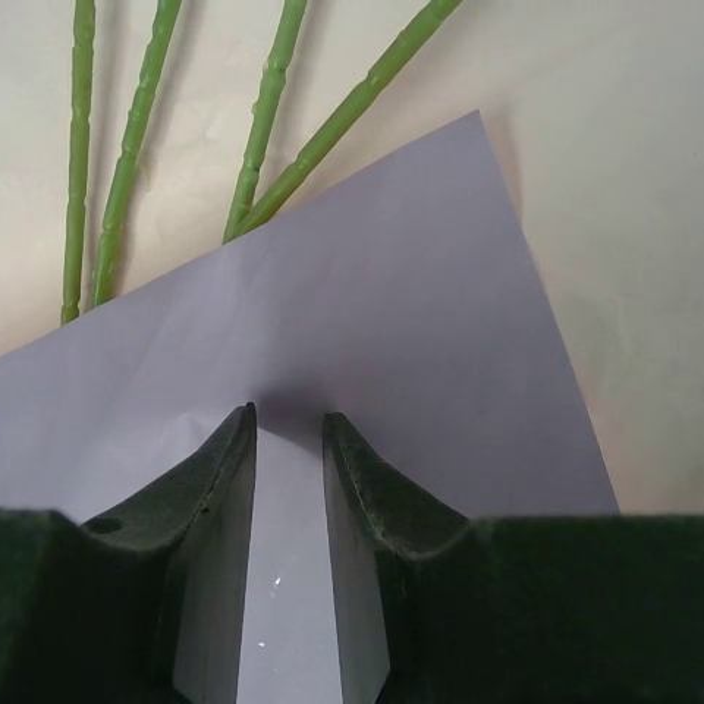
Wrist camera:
<question>Is the green stem at pixel (x=121, y=197) most distant from the left or right edge of the photo?</question>
<answer>Right</answer>
<question>From the wrist camera's view, on which side of the gripper, right or left, could another object sit without sharing the green stem at pixel (x=121, y=197)'s side?</question>
<answer>Right</answer>
